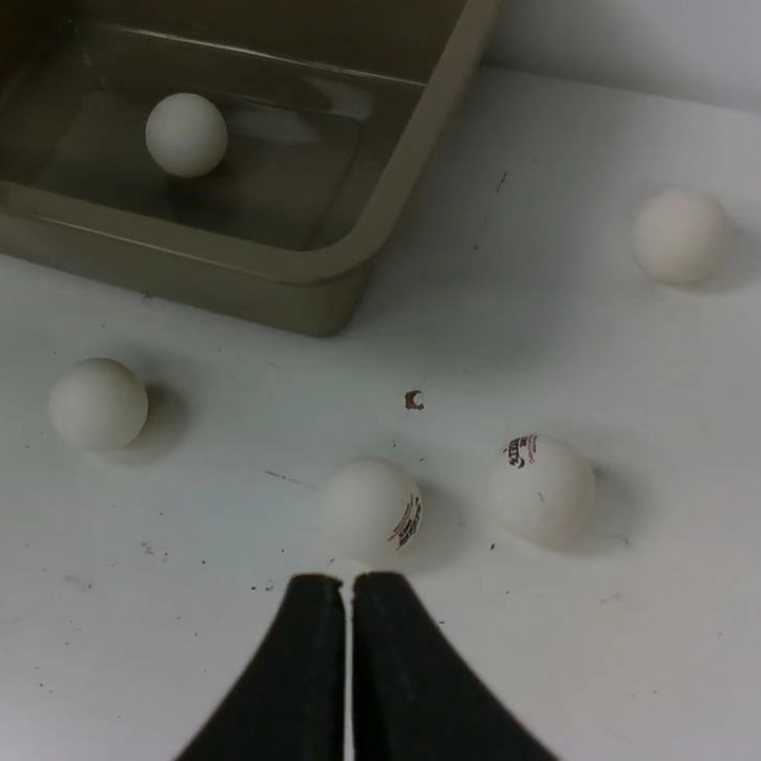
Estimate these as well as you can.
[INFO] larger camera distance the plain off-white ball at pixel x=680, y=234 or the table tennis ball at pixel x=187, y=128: The table tennis ball
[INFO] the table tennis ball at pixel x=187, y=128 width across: 0.039 meters
